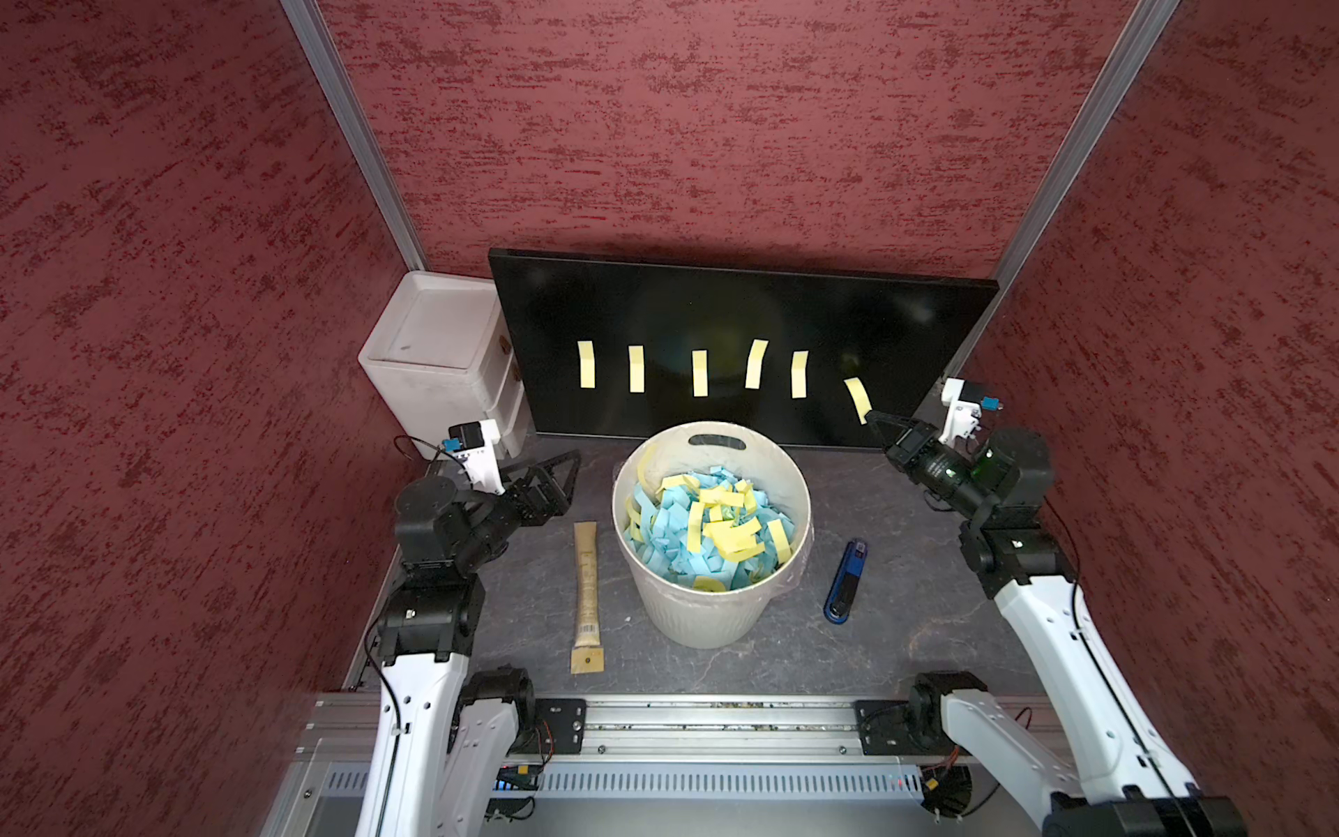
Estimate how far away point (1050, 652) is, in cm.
46.6
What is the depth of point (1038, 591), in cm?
49.3
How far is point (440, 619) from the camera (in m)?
0.478
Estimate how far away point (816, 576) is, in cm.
91.0
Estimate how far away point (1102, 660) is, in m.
0.447
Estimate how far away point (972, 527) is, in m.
0.554
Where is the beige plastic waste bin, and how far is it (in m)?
(692, 617), 0.687 m
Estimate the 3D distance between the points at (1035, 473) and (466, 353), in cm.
86.9
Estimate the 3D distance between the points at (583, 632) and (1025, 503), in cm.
65.8
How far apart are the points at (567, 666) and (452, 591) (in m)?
0.385
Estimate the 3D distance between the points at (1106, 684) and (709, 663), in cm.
52.9
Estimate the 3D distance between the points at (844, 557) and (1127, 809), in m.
0.556
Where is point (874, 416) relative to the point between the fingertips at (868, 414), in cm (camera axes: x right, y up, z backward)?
0.5, -0.3, 0.9
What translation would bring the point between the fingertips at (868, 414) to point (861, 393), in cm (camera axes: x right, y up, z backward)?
-0.5, 3.1, -1.4
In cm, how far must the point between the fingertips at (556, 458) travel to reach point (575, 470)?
5.8
